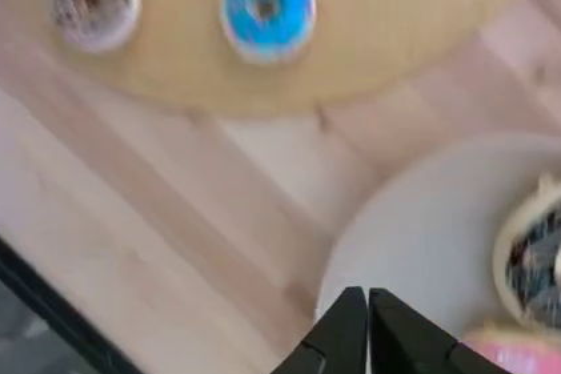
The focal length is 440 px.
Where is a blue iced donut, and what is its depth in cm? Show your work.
Pixel: (268, 25)
Edge pixels: (225, 31), (312, 31)
Apparent size = 312 − 225 = 87 px
Real size ≈ 4.4 cm
Depth = focal length × real size ÷ apparent size = 440 × 4.4 ÷ 87 = 22.3 cm
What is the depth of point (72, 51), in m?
0.24
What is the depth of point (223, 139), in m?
0.24
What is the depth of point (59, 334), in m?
0.26
